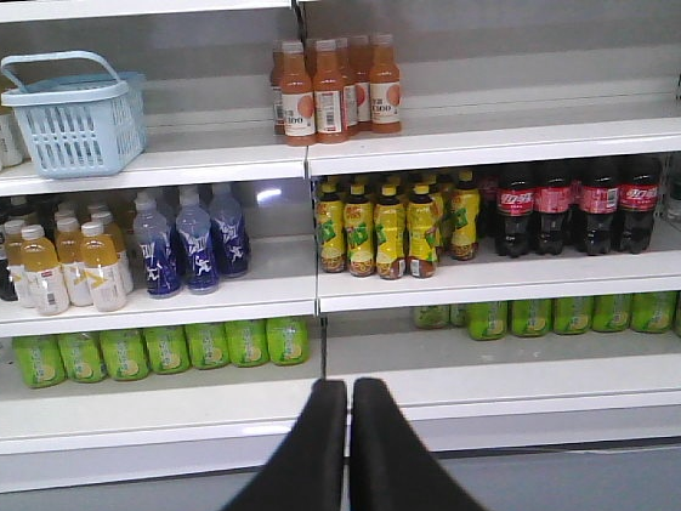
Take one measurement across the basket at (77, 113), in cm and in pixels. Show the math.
True size ≈ 23.6 cm
Edge pixels: (15, 116), (142, 111)
Size in pixels = √((142 − 15)² + (116 − 111)²) = 127 px
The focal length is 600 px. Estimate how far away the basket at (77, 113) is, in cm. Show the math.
Depth = focal length × true size ÷ size in pixels = 600 × 23.6 ÷ 127 = 111.5 cm
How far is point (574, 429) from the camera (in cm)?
137.0
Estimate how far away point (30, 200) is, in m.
1.311
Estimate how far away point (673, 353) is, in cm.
144.2
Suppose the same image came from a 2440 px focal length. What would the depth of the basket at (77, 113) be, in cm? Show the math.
Depth = focal length × true size ÷ size in pixels = 2440 × 23.6 ÷ 127 = 453.4 cm
